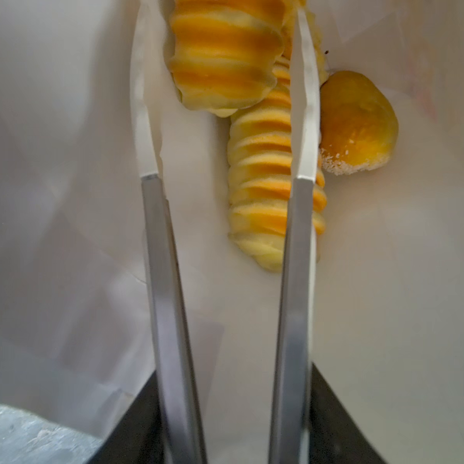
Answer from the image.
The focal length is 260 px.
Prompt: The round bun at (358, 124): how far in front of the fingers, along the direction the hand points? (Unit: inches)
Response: 4.7 in

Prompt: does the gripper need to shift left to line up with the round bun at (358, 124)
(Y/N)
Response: N

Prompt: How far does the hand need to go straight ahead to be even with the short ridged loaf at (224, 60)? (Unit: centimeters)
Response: 9.6 cm

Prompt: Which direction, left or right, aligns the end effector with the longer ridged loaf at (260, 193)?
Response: right

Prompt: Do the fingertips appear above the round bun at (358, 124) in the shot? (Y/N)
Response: N

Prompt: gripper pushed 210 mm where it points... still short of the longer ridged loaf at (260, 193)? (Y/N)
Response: N

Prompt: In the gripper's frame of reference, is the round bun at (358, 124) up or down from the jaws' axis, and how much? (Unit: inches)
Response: up by 2.7 in

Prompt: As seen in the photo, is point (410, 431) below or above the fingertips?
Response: below

